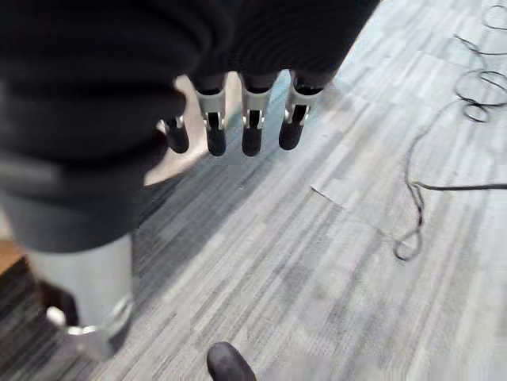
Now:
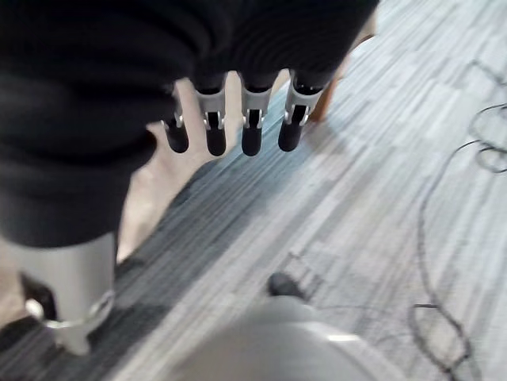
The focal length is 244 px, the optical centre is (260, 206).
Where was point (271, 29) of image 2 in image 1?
on the gripper
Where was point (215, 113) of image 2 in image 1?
on the gripper
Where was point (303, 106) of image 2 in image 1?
on the gripper
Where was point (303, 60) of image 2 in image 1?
on the gripper
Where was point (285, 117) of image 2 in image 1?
on the gripper
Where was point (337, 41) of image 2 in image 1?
on the gripper
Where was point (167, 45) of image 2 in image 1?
on the gripper
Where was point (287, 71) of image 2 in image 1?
on the gripper
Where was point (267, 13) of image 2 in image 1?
on the gripper
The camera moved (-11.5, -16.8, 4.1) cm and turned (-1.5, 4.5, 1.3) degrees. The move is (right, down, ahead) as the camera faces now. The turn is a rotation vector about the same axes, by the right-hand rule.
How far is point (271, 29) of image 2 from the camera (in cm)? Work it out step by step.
Match in image 1: it moves with the camera, so can't triangulate
Depth ≈ 6.7 cm
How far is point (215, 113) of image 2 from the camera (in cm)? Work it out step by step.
Match in image 1: it moves with the camera, so can't triangulate
Depth ≈ 13.7 cm
